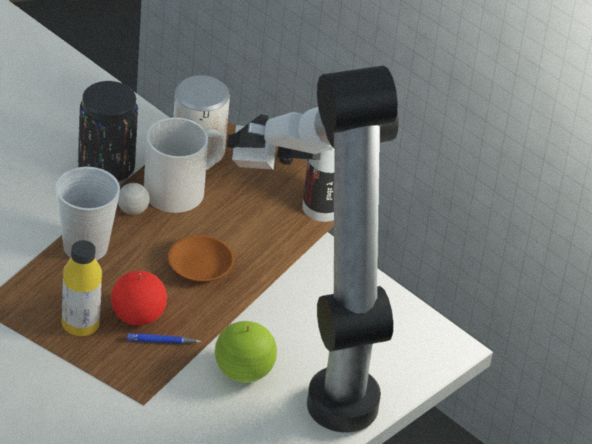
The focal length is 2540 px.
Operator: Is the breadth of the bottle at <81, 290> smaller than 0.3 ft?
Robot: Yep
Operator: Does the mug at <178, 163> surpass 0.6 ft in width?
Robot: Nope
